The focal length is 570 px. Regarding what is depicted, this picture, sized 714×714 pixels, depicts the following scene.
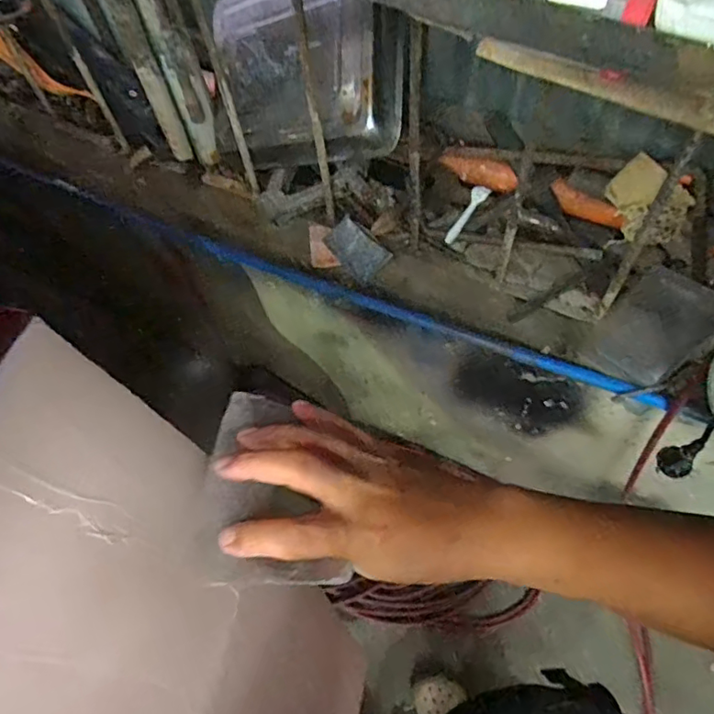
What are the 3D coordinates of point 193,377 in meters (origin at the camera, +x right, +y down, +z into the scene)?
(-0.449, 0.057, 1.555)

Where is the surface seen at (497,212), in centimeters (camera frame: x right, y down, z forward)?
(22.9, -23.5, 92.3)

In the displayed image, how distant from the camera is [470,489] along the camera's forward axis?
0.365 meters

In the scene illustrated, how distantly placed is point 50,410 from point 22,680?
136mm

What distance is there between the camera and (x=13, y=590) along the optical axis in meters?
0.282

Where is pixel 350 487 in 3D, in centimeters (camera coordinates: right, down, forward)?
(-0.4, 7.7, 33.3)

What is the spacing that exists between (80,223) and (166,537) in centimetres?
127.5

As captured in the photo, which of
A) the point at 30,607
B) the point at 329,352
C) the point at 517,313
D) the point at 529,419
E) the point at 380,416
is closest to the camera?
the point at 30,607

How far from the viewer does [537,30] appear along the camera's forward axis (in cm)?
30.9

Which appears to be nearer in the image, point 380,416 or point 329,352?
point 329,352

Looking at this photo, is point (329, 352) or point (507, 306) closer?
point (507, 306)

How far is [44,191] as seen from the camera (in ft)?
4.399

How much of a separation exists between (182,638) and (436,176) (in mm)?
844

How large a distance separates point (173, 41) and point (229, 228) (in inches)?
13.95

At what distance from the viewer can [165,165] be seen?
1106mm

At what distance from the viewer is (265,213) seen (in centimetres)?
101.5

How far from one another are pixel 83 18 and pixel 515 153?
2.545 feet

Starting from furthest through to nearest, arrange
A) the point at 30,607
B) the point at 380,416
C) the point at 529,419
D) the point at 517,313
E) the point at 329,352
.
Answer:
the point at 380,416 > the point at 329,352 > the point at 529,419 > the point at 517,313 > the point at 30,607

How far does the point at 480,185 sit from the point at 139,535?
0.800 m

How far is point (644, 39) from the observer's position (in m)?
0.287

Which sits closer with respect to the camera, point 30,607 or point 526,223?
point 30,607

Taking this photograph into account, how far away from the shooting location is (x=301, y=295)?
113.6cm

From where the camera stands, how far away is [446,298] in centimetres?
93.9
